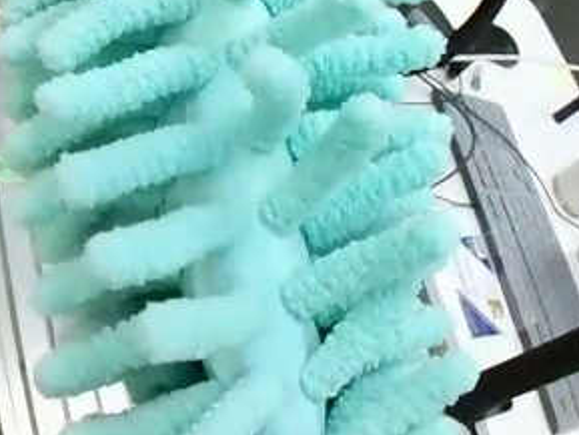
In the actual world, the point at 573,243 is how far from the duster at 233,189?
93.1 cm
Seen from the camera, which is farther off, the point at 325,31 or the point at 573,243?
The point at 573,243
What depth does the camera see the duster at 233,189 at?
9.4 cm
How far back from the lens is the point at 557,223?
94.2 cm
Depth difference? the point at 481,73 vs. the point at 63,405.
44.1 cm
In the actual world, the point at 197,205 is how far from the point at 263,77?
1.9 cm
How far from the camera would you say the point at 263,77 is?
9.2 cm
